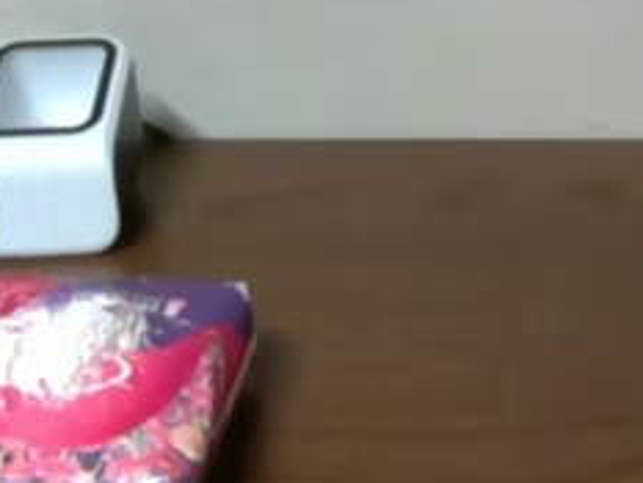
The point at (x=304, y=418) lies at roughly 14.4 inches from the camera.
The distance between the lens and the point at (x=561, y=64) is 22.6 inches.
Between the point at (x=641, y=462) and the point at (x=155, y=89), the more distant from the lens is the point at (x=155, y=89).
